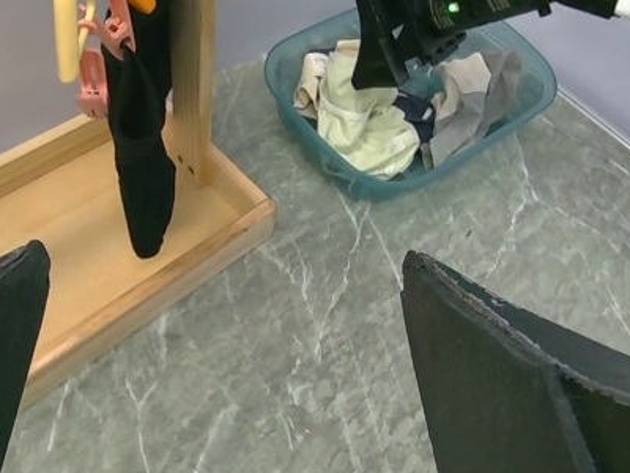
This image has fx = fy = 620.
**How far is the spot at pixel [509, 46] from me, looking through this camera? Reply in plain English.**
The depth of the spot at pixel [509, 46] is 0.833 m.

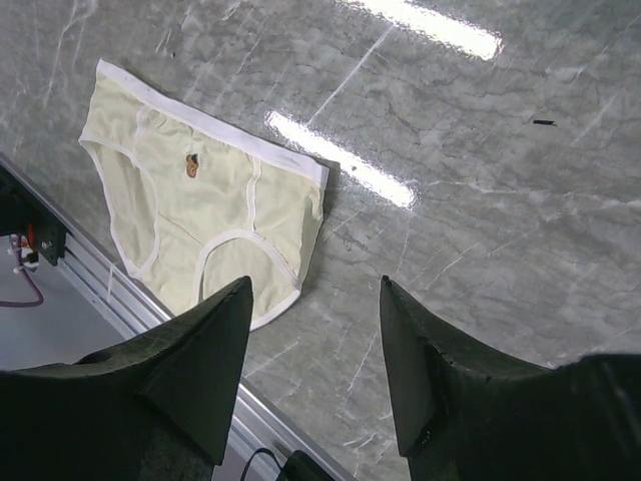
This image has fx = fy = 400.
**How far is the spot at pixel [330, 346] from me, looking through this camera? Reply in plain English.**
The depth of the spot at pixel [330, 346] is 0.333 m.

